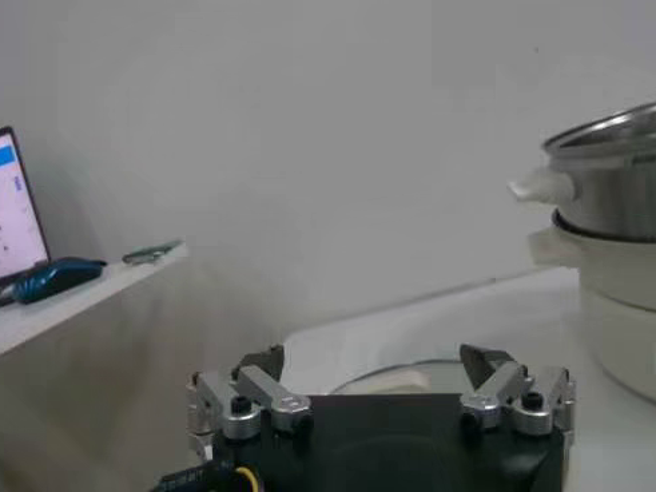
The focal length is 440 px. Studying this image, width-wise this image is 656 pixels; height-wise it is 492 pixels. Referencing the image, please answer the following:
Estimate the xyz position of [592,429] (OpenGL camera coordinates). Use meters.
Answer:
(0.214, -0.149, -0.343)

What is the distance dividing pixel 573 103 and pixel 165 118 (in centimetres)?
65.7

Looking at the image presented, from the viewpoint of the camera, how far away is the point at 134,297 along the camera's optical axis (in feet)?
2.852

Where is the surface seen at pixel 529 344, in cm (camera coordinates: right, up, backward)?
(23.4, -11.4, -49.7)

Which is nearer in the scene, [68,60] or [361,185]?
[361,185]

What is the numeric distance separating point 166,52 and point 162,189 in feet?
0.750

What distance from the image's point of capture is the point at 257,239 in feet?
2.586

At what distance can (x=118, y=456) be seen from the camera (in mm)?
968

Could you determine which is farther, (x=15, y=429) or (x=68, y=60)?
(x=15, y=429)

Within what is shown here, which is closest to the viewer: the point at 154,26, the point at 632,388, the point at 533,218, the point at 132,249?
the point at 632,388

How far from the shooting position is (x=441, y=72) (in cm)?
66.0

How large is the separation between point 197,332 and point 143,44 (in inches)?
20.32

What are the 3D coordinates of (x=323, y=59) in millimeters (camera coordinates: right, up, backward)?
(-6, 291, -693)

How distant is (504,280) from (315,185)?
34.8 cm

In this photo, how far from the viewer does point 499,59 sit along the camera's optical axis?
63.9cm

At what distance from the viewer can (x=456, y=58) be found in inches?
25.64

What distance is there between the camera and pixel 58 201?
2.807 feet

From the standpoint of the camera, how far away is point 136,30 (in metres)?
0.748

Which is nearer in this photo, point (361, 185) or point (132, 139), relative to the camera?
point (361, 185)

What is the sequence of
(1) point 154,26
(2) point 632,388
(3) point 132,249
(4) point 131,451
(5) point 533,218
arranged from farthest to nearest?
(4) point 131,451 → (3) point 132,249 → (1) point 154,26 → (5) point 533,218 → (2) point 632,388

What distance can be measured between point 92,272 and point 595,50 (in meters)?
0.752

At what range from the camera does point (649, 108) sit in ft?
1.506

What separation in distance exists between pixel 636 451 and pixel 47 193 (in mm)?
969
